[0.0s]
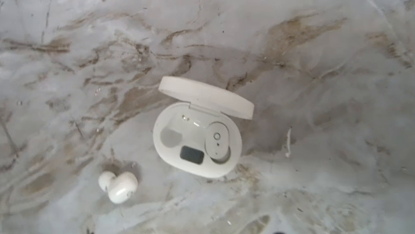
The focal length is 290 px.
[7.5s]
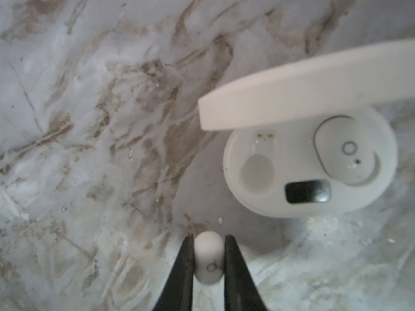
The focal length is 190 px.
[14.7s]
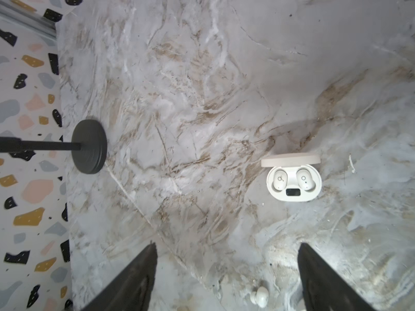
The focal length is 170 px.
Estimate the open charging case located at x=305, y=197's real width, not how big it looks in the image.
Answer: roughly 0.059 m
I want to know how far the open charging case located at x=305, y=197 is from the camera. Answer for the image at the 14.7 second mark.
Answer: roughly 0.195 m
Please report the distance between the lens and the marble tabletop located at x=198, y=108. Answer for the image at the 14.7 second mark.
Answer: roughly 0.276 m
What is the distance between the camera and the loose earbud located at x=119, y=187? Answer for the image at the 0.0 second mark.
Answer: roughly 0.197 m
